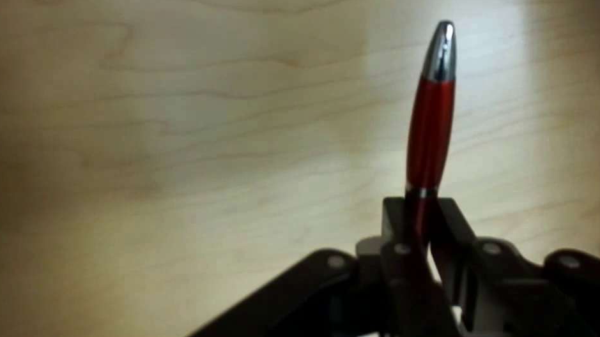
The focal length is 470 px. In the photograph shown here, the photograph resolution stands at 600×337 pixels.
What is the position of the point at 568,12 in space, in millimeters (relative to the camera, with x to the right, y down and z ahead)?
(129, -75, 218)

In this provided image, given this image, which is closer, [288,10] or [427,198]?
[427,198]

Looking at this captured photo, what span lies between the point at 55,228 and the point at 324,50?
0.16 metres

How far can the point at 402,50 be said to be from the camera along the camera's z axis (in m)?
0.22

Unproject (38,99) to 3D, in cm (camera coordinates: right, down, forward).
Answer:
(-11.6, -3.1, 21.8)

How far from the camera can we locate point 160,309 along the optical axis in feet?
0.84

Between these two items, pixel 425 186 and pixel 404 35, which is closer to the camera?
pixel 425 186

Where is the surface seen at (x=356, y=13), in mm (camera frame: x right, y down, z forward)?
(26, -70, 213)

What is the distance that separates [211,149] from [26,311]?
13.1 cm

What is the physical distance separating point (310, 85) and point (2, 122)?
0.14 m

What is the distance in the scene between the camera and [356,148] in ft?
0.77

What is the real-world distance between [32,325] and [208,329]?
20.6 centimetres

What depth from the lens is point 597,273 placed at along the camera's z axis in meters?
0.11

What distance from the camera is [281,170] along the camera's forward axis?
0.771 ft

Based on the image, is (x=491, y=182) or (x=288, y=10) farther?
(x=491, y=182)

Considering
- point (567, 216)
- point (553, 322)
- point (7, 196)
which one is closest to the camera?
point (553, 322)

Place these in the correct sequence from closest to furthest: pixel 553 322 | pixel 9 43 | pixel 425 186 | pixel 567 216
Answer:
pixel 553 322 < pixel 425 186 < pixel 9 43 < pixel 567 216

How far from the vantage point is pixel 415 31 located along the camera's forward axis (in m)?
0.22

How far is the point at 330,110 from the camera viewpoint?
227 millimetres

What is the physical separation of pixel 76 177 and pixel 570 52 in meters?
0.25

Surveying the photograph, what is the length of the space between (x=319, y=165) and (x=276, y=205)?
31 mm

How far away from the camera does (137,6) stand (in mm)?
207

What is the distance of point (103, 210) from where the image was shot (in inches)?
9.31
